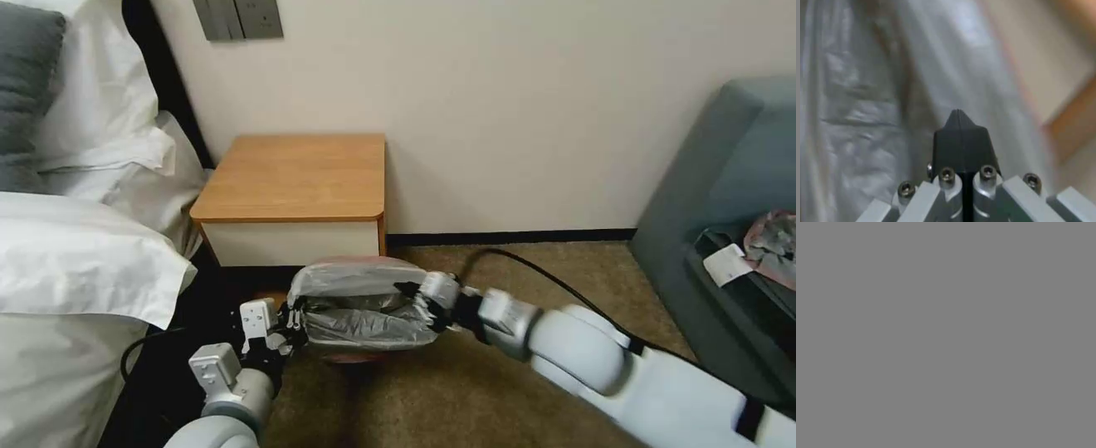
The real-world distance between the spot at x=1075, y=57 and the spot at x=1055, y=141 is approximately 9.5 centimeters.
The spot at x=1030, y=60 lies at roughly 26.9 centimeters from the camera.
In this image, the depth of the spot at x=1059, y=27 is roughly 23.1 centimeters.
From where the picture was taken, the spot at x=1032, y=15 is about 25.5 centimeters away.
